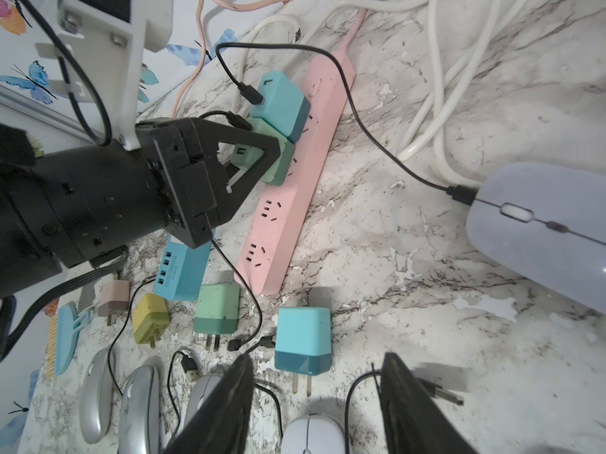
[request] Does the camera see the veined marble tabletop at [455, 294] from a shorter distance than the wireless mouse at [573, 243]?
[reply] No
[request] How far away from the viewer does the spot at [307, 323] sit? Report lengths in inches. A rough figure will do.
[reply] Approx. 8 inches
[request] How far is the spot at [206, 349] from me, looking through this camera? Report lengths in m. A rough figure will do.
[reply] Approx. 0.28 metres
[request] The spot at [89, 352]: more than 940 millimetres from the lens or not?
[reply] No
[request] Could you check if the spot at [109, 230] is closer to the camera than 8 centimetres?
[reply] No
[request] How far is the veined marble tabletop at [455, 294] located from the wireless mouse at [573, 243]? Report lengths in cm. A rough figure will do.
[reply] Approx. 6 centimetres
